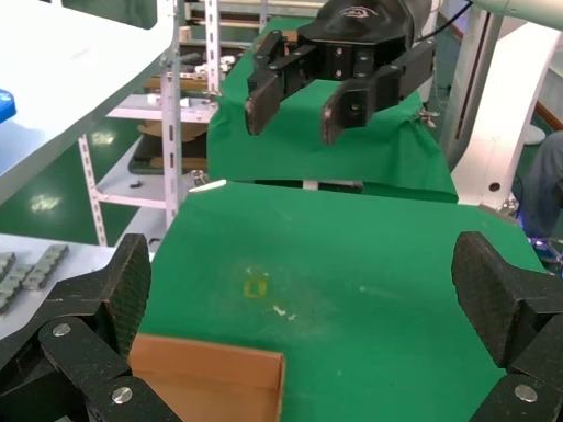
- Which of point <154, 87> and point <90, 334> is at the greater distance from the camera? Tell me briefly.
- For point <154, 87> versus point <90, 334>, the deeper object is point <154, 87>.
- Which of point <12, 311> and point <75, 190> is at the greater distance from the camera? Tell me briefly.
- For point <12, 311> versus point <75, 190>, the deeper object is point <75, 190>.
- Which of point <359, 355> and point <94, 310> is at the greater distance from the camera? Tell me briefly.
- For point <359, 355> versus point <94, 310>, the deeper object is point <359, 355>.
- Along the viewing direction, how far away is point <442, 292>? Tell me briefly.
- In camera coordinates, point <442, 292> has a depth of 69.4 cm.
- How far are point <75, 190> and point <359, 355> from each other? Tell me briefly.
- The distance from point <75, 190> to point <359, 355> is 203.9 cm.
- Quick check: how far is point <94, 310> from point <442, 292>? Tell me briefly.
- The straight-line distance between point <94, 310> and point <442, 292> is 65.2 cm.
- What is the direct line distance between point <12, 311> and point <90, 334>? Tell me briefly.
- The real-world distance between point <12, 311> and point <90, 334> is approximately 78.1 cm.
